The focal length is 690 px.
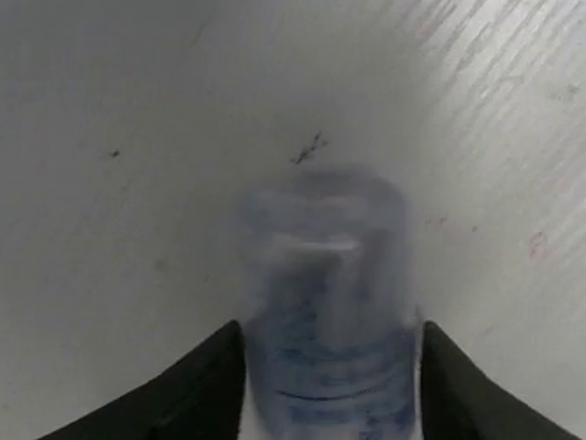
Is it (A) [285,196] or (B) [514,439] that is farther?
(A) [285,196]

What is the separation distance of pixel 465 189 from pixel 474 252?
0.014m

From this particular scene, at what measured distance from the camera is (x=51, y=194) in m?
0.136

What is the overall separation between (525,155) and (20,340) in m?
0.111

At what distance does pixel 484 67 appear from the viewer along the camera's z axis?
12.3cm

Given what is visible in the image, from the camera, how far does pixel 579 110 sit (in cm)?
12.6

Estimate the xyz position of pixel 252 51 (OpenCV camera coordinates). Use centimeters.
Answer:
(-0.7, -2.9, 12.4)

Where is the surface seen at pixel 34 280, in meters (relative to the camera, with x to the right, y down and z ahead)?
(-0.052, 0.012, 0.144)

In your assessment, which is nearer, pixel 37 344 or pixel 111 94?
pixel 111 94

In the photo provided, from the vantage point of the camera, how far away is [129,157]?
13.3cm

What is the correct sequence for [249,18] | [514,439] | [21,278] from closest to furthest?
[514,439] < [249,18] < [21,278]

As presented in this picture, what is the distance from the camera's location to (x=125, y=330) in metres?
0.148

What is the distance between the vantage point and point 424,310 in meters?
0.144

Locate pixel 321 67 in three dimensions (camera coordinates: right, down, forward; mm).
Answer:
(5, -27, 125)

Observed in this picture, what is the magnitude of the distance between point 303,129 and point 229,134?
1.4 centimetres

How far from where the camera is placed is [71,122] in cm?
13.0

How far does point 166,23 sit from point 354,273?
2.14 inches

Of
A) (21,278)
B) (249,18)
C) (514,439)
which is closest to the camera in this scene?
(514,439)

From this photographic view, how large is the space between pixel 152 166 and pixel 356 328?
0.160ft

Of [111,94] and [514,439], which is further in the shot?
[111,94]

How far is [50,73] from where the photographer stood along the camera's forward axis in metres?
0.127

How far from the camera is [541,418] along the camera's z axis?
0.294 feet

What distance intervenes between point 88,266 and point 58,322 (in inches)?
0.62
